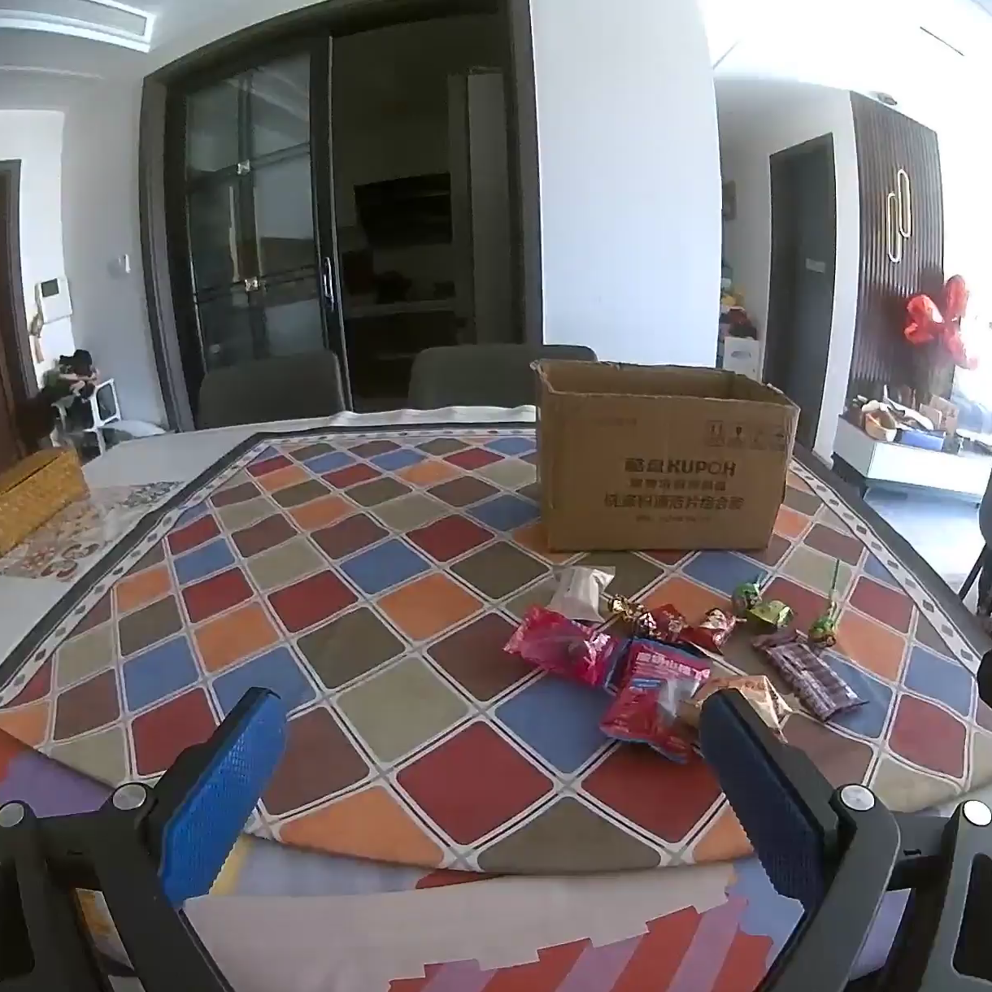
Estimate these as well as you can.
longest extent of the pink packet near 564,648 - 7.0 cm
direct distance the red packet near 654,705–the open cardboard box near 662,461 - 21.8 cm
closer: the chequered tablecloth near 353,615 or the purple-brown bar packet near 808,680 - the purple-brown bar packet
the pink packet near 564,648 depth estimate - 31.9 cm
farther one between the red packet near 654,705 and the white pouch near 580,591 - the white pouch
